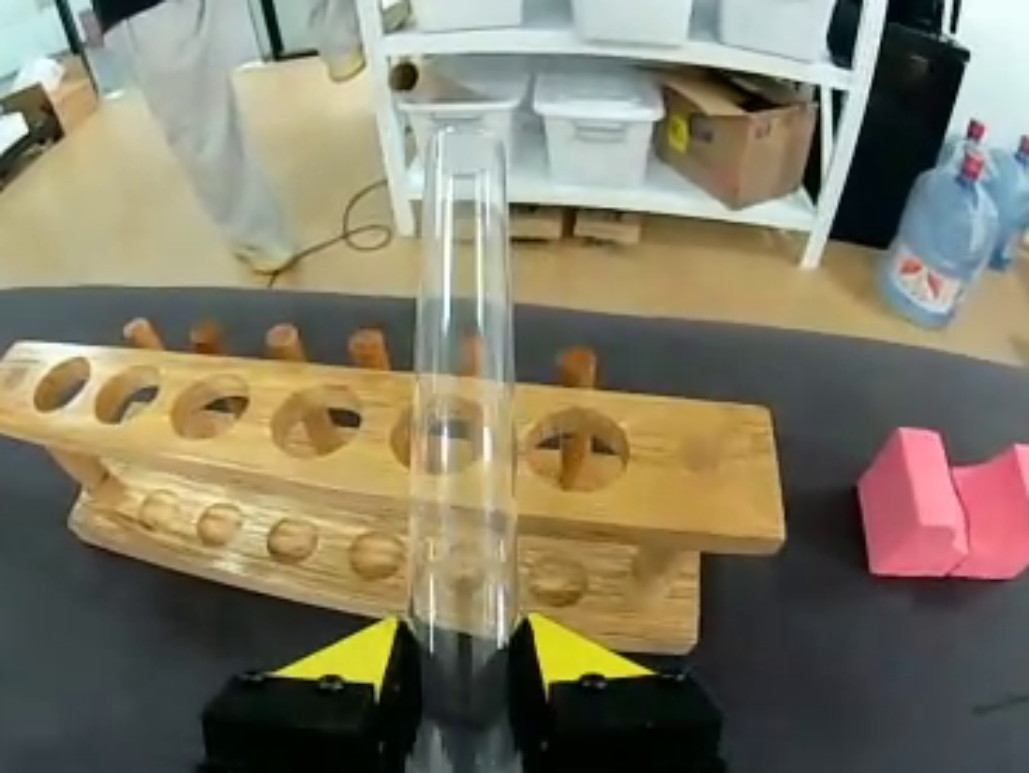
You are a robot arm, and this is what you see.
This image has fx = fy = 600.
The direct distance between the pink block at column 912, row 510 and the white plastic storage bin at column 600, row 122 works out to 131 centimeters.
